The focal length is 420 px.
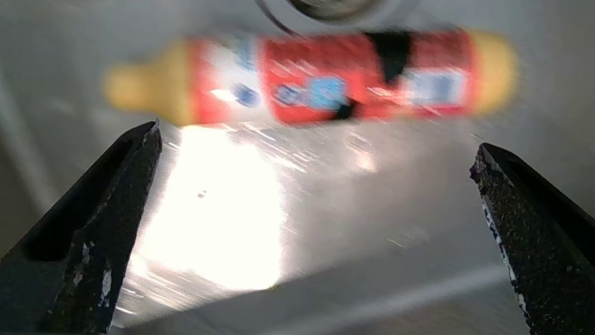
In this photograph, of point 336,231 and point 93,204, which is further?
point 336,231

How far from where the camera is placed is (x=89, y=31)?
26.4 centimetres

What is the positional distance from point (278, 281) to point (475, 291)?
154 millimetres

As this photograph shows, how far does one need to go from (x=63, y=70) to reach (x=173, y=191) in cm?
10.8

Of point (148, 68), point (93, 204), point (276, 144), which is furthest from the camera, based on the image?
point (276, 144)

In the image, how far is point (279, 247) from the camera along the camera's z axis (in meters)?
0.327

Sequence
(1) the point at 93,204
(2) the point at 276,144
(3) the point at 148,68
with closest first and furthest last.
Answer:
(1) the point at 93,204
(3) the point at 148,68
(2) the point at 276,144

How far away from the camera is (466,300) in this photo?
1.089ft

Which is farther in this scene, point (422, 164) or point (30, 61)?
point (422, 164)

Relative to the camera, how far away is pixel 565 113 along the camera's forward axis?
332 millimetres

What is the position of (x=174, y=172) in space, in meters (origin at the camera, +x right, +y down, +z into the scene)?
(-0.089, 0.004, 0.305)

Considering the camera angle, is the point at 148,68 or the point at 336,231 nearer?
the point at 148,68

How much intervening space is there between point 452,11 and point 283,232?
0.200m

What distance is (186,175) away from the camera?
0.307 m

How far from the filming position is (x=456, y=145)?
330 mm

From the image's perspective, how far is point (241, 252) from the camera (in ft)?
1.064

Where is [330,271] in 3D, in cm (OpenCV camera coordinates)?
(2.6, 8.2, 33.4)

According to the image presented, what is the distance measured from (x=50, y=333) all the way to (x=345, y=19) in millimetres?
264

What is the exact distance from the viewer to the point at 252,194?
1.042 ft

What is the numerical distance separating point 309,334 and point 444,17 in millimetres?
256

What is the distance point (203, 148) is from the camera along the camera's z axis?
11.95 inches

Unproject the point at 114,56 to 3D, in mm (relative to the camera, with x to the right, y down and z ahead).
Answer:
(-120, -73, 272)

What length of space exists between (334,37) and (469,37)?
0.262 ft
